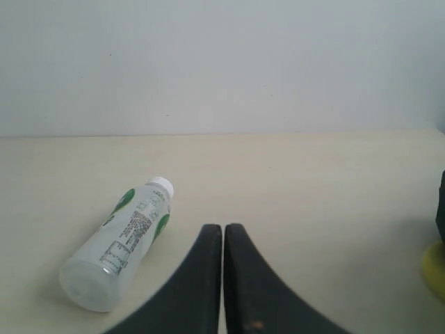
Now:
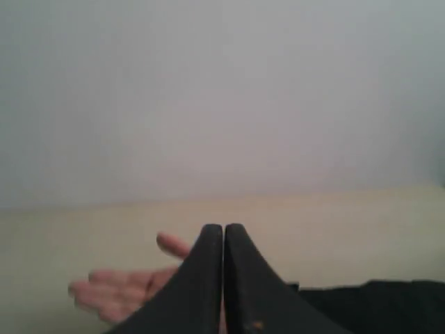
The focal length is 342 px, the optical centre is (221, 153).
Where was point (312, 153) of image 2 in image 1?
[307, 75]
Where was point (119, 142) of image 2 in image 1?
[109, 45]
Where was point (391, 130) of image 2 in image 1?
[388, 53]
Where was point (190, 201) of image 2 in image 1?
[179, 123]
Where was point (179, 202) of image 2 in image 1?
[167, 123]
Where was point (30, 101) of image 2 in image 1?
out of view
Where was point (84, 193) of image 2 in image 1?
[69, 104]
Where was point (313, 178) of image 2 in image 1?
[307, 105]
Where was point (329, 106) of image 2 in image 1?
[329, 20]
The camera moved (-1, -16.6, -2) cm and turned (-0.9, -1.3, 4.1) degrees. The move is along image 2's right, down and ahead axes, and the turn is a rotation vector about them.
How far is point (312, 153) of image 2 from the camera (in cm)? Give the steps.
In image 1: (307, 75)
Lens distortion: small
Corrected for the turn = (307, 75) rotated by (0.9, 1.3, -4.1) degrees = (310, 63)
Parallax in y = 63 - 153 = -90 px
Pixels from centre = 63 - 153 = -90 px
Depth = (focal length * move down - pixels from centre * move ahead) / parallax = (342 * (-16.6) - (-90) * (-2)) / (-90) = (-5677.2 - 180) / (-90) = -5857.2 / (-90) = 65.1 cm
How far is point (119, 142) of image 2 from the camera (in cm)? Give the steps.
In image 1: (109, 45)
Lens distortion: small
Corrected for the turn = (109, 45) rotated by (0.9, 1.3, -4.1) degrees = (109, 48)
Parallax in y = 48 - 142 = -94 px
Pixels from centre = 48 - 153 = -105 px
Depth = (focal length * move down - pixels from centre * move ahead) / parallax = (342 * (-16.6) - (-105) * (-2)) / (-94) = (-5677.2 - 210) / (-94) = -5887.2 / (-94) = 62.6 cm
